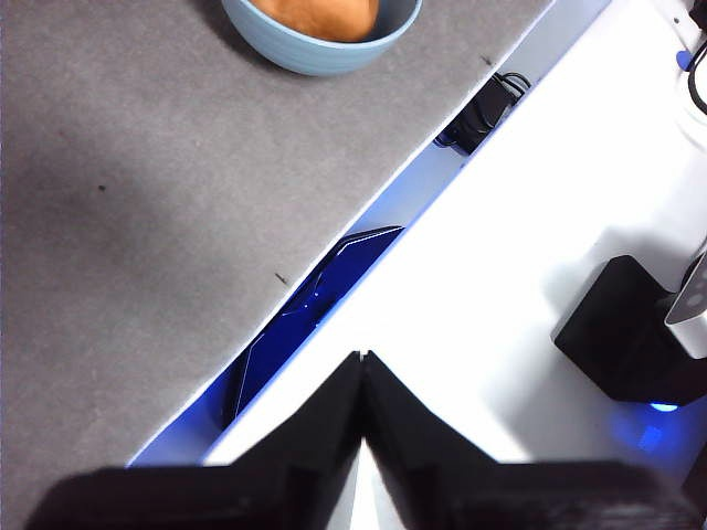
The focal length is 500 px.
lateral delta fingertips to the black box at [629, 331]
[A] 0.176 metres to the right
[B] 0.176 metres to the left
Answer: A
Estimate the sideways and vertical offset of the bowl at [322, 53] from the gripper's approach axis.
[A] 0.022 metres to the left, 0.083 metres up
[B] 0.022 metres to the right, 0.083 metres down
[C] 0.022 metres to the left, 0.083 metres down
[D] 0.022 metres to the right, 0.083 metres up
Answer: A
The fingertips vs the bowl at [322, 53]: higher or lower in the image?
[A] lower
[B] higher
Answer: A
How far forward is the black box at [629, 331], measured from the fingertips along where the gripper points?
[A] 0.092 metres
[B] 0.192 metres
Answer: B
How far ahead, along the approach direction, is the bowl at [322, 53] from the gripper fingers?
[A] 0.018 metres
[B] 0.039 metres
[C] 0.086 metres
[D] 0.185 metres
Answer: D
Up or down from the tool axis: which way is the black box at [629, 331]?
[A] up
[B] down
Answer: B
